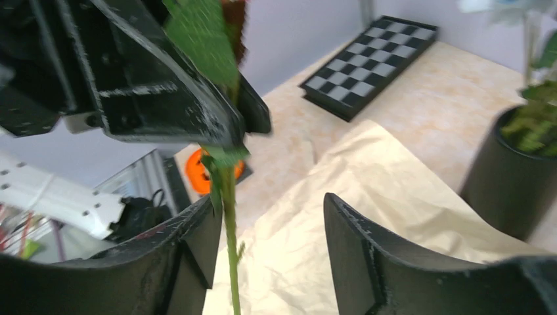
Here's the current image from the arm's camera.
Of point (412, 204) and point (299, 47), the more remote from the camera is point (299, 47).
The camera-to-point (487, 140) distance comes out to 0.294 metres.
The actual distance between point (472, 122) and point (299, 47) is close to 0.487 metres.
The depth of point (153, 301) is 0.066 metres.
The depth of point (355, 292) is 0.090 metres.
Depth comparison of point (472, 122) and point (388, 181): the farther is point (472, 122).
